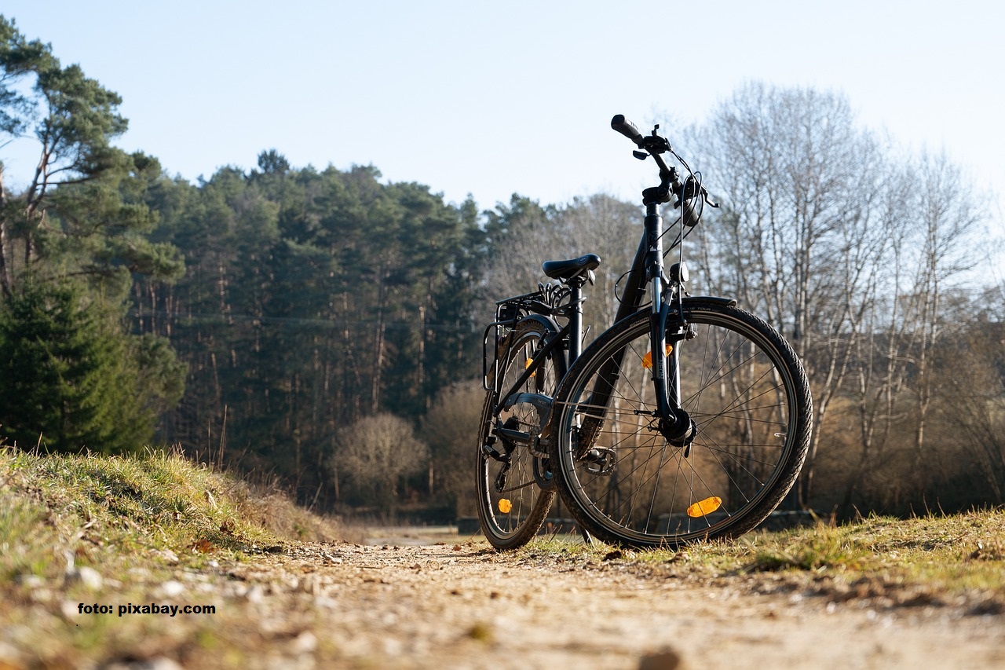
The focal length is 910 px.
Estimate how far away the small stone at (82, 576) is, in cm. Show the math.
Edges: (65, 573), (103, 581)
Real span: about 10.5 cm
Apparent span = sqrt((103 - 65)^2 + (581 - 573)^2) = 39 px
Distance from the camera = focal length * real span / apparent span = 910 * 10.5 / 39 = 245.0 cm
